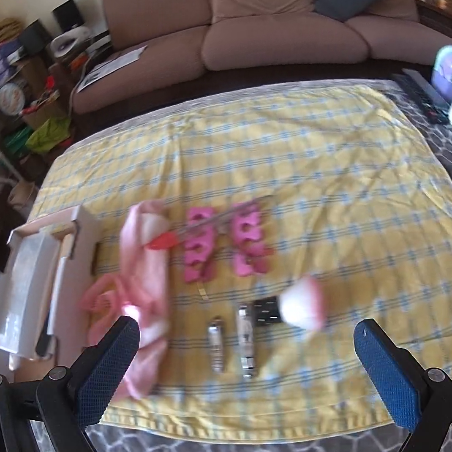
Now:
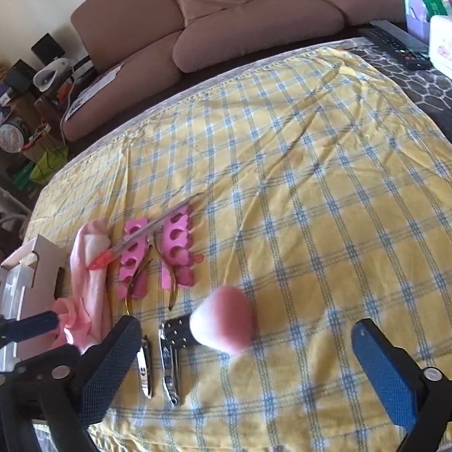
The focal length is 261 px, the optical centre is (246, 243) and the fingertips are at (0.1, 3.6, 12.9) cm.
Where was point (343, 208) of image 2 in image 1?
[384, 228]
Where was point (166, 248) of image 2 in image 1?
[237, 238]
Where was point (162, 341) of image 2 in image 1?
[243, 320]
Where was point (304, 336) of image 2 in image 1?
[360, 317]
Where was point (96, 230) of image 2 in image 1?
[156, 210]
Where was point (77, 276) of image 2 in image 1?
[130, 254]
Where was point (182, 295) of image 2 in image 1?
[256, 281]
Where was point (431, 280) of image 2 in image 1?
[440, 286]
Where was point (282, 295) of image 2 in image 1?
[344, 286]
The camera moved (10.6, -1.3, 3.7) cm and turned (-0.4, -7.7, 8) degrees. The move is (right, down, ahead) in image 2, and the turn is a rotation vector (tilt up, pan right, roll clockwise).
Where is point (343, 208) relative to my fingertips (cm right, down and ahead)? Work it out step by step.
Match in image 1: (384, 228)
Lens distortion: too large to triangulate
Estimated depth ≈ 20.5 cm
Right of the camera ≈ 8.0 cm
Down from the camera ≈ -2.8 cm
Offset = (right, down, depth) − fingertips = (8.0, -2.8, 20.5) − (0.1, 3.6, 12.9) = (7.9, -6.4, 7.6) cm
Between the fingers? no
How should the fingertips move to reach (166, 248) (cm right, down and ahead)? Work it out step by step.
Match in image 1: (237, 238)
Lens distortion: small
Without the rotation = (237, 238) rotated by (0.4, 7.7, -8) degrees = (271, 235)
Shift in x = 271 − 166 = 105 px
Pixels from centre = 271 − 246 = 25 px
Depth = (focal length × move right − pixels from centre × move ahead) / shift = (261 × 10.6 − 25 × 3.7) / 105 = (2766.6 − 92.5) / 105 = 2674.1 / 105 = 25.5 cm
Right of the camera ≈ -8.2 cm
Down from the camera ≈ 0.5 cm
Offset = (right, down, depth) − fingertips = (-8.2, 0.5, 25.5) − (0.1, 3.6, 12.9) = (-8.3, -3.1, 12.6) cm
Between the fingers? no
